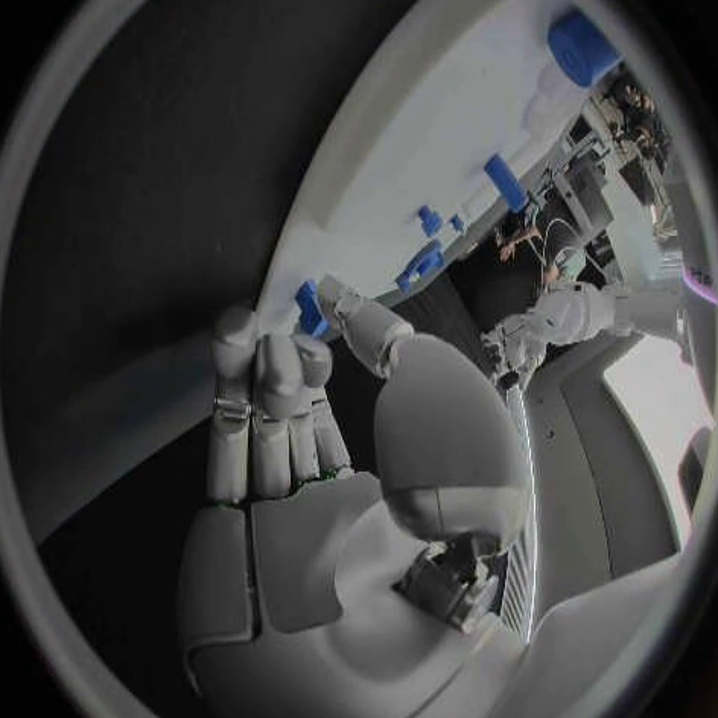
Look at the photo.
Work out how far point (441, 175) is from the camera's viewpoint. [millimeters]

roughly 93 millimeters

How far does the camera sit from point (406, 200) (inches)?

roughly 3.7 inches

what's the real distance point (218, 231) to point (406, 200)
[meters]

roughly 0.089 meters

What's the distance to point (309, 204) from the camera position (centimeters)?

roughly 7.1 centimeters

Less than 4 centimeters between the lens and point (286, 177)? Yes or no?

no

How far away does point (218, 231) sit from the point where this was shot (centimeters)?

roughly 5.9 centimeters

